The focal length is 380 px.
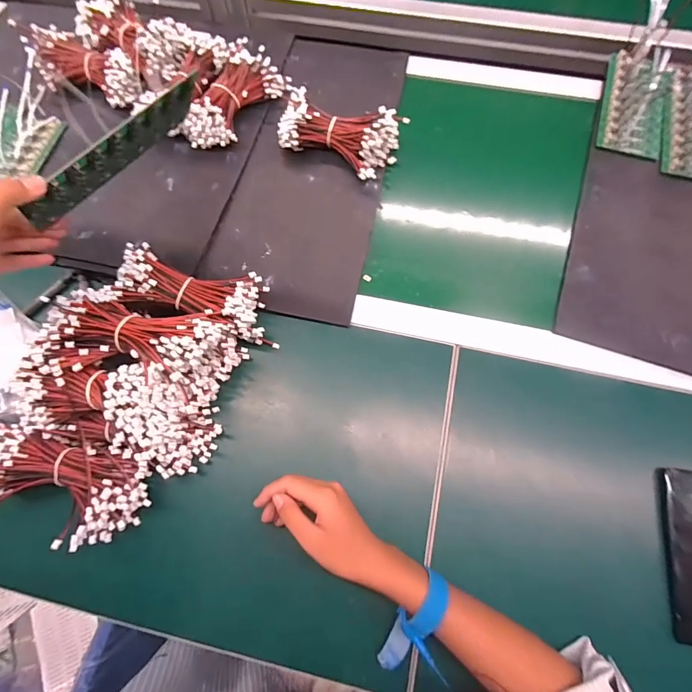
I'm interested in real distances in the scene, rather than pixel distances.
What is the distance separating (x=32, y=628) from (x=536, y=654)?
0.735 m

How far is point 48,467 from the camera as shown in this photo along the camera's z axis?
0.369 metres

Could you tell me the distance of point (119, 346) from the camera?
37.4 cm

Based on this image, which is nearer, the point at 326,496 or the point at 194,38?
the point at 326,496

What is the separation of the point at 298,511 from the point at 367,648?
0.142m

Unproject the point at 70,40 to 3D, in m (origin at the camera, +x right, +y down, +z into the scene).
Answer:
(-0.406, -0.451, 0.557)

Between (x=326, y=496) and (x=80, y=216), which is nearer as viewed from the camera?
(x=326, y=496)

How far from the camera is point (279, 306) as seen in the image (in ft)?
1.503

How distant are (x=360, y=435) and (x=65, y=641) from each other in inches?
24.28

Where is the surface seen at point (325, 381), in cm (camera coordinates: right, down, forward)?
(-2.5, 4.3, 45.1)

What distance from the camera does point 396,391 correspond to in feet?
1.450

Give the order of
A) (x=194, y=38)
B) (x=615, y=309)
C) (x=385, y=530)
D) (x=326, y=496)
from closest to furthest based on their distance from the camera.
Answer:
(x=326, y=496)
(x=385, y=530)
(x=615, y=309)
(x=194, y=38)

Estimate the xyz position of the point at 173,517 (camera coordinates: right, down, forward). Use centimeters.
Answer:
(-17.8, 17.7, 39.1)

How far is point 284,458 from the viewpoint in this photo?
426 mm

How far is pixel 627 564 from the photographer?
0.400 meters

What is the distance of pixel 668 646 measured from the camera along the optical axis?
0.364 metres

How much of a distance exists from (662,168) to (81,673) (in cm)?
98.6

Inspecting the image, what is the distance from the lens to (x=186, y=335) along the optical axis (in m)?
0.366

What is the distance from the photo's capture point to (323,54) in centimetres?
60.6

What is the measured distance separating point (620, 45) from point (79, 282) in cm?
82.2

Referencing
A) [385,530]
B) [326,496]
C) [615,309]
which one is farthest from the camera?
[615,309]

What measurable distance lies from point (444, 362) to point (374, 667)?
0.994 ft

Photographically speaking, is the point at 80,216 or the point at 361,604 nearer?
the point at 361,604
